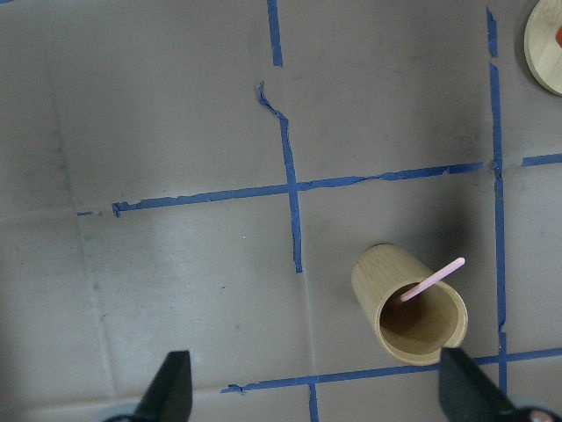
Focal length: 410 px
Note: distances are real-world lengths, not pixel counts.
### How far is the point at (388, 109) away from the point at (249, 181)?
about 175 millimetres

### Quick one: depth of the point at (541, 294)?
about 486 millimetres

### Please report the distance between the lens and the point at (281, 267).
about 479 millimetres

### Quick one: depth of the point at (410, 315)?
about 441 millimetres

